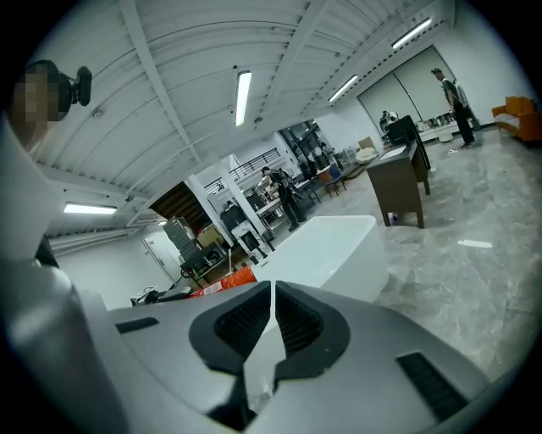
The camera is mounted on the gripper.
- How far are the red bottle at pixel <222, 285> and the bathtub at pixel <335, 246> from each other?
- Approx. 0.68 m.
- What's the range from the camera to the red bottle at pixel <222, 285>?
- Approx. 0.22 m.
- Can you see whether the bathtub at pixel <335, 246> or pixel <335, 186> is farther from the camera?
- Pixel <335, 186>.
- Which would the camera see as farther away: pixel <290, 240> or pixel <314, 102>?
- Pixel <314, 102>.
